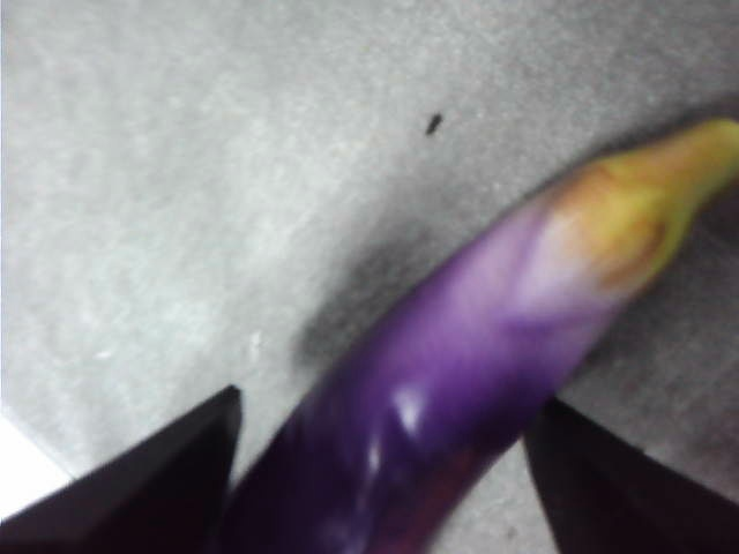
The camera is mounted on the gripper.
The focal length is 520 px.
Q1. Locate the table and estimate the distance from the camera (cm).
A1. (174, 172), 13.2 centimeters

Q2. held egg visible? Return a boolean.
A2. false

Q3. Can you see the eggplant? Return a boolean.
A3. true

